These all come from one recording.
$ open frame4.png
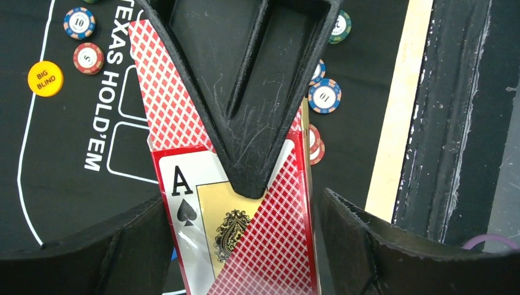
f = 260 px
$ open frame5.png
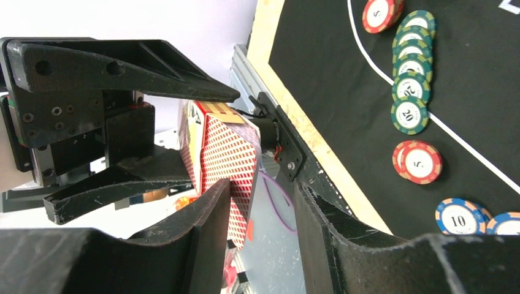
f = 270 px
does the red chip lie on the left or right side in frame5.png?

Right.

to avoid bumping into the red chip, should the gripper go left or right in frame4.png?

Right.

